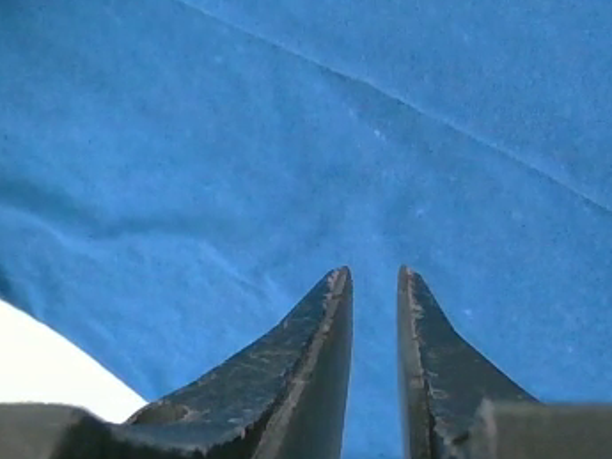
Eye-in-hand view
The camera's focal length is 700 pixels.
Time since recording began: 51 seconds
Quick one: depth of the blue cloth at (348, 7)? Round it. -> 9 in
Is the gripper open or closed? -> The gripper is slightly open, with a gap between its fingertips.
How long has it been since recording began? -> It has been 51 seconds since recording began.
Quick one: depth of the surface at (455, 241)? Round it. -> 10 in
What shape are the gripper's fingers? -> They are wedge-shaped, narrowing toward their tips.
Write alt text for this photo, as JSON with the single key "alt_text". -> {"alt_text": "Two dark gripper fingers over a blue cloth, with a white surface showing at the lower left."}
